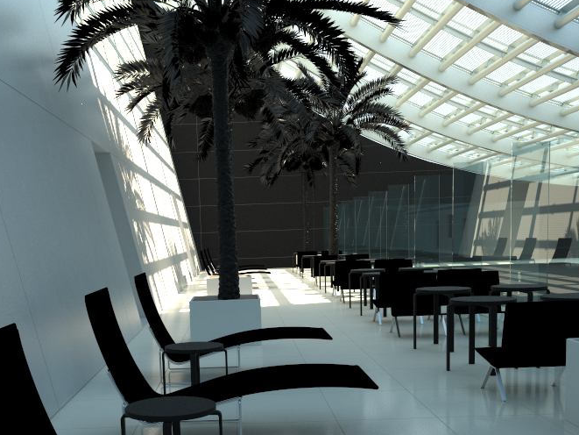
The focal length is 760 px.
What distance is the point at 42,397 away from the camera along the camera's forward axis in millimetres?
6265

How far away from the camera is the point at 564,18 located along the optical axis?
56.2ft

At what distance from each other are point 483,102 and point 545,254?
13631 mm

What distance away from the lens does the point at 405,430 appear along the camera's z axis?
5.79 m

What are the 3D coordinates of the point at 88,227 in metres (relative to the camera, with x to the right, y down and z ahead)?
(-2.79, 0.13, 10.50)

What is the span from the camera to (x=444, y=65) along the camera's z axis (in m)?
23.0

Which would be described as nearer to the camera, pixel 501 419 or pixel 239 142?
pixel 501 419

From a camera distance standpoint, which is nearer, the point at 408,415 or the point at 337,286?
the point at 408,415

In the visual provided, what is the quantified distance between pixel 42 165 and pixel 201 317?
310cm

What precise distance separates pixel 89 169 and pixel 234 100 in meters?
5.57

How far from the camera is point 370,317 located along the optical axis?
13.8 meters

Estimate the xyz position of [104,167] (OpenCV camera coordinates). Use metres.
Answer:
(-3.57, -0.97, 14.86)

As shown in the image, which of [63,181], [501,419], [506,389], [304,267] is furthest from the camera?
[304,267]

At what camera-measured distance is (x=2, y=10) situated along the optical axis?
9013 millimetres

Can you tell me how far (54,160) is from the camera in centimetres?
957

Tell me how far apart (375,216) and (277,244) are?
1406cm

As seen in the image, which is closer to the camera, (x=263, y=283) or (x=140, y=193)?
(x=140, y=193)

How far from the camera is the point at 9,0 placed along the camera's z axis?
9.56 metres

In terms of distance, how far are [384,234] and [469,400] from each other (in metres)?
15.5

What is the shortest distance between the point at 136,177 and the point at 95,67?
9.68ft

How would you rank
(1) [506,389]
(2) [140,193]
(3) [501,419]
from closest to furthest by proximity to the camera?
(3) [501,419] < (1) [506,389] < (2) [140,193]

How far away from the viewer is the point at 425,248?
1651 centimetres

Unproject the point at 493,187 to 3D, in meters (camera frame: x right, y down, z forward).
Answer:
(3.35, -0.46, 13.15)
